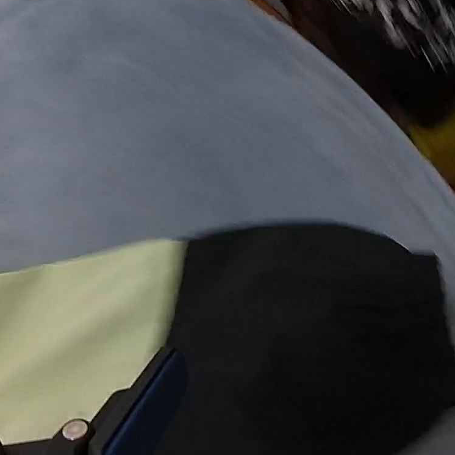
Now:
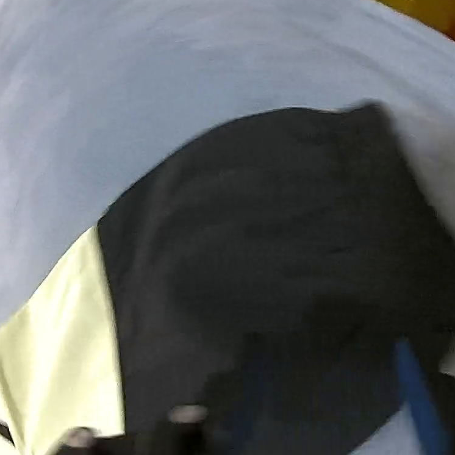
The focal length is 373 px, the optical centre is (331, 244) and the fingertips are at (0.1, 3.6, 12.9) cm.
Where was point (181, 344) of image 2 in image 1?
[236, 373]
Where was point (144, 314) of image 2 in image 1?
[207, 336]
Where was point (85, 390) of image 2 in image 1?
[87, 376]
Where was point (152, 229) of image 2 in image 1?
[249, 273]
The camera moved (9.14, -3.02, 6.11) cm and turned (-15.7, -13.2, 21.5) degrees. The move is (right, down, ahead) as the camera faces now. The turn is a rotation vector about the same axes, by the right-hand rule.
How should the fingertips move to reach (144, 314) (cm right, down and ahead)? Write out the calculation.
Match in image 1: (207, 336)
Lens distortion: too large to triangulate
Depth by eye ≈ 18.0 cm
Right of the camera ≈ -10.0 cm
Down from the camera ≈ 3.8 cm
Offset = (right, down, depth) − fingertips = (-10.0, 3.8, 18.0) − (0.1, 3.6, 12.9) = (-10.1, 0.2, 5.1) cm
Would the fingertips close on that exact spot? no
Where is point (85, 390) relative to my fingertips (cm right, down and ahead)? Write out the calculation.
Match in image 1: (87, 376)
Lens distortion: too large to triangulate
Depth by eye ≈ 20.3 cm
Right of the camera ≈ -17.1 cm
Down from the camera ≈ 10.1 cm
Offset = (right, down, depth) − fingertips = (-17.1, 10.1, 20.3) − (0.1, 3.6, 12.9) = (-17.2, 6.5, 7.4) cm
Would the fingertips close on that exact spot? no
